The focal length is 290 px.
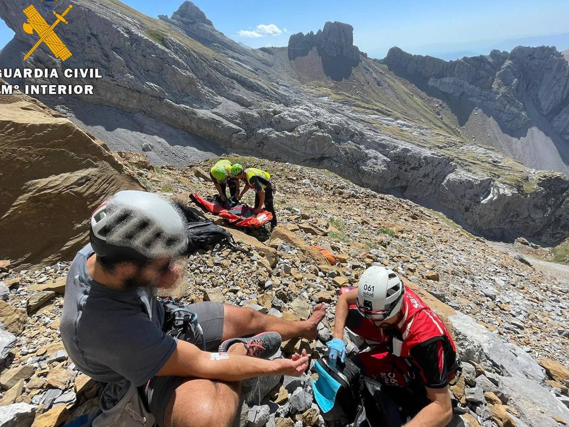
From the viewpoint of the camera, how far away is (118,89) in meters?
51.3

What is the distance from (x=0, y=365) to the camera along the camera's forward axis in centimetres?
321

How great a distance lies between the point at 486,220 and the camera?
6392 cm

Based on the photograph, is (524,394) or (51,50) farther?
(51,50)

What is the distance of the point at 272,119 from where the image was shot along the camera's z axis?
189ft

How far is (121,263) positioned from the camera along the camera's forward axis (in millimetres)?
1989

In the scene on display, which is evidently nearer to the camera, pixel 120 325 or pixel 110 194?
pixel 120 325

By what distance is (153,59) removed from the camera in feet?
179

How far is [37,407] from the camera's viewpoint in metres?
2.86

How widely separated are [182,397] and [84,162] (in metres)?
6.30

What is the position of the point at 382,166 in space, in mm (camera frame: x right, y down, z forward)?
(20238, -9719, 59667)

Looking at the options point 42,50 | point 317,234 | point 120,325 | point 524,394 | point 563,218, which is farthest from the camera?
point 563,218

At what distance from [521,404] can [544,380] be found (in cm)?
264

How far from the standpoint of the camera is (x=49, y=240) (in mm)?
5566

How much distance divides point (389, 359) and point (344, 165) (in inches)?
2175

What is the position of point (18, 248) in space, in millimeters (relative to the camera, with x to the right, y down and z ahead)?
(-4961, 646, 5194)

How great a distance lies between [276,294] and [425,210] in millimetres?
23222

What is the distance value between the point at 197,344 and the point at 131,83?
201ft

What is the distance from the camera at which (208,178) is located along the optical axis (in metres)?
17.6

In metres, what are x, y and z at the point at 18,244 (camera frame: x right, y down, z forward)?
(-4.98, 0.57, 5.21)

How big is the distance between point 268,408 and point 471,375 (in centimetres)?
347

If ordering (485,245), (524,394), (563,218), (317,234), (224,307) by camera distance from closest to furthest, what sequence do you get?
(224,307)
(524,394)
(317,234)
(485,245)
(563,218)

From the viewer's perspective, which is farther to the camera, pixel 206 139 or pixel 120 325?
pixel 206 139
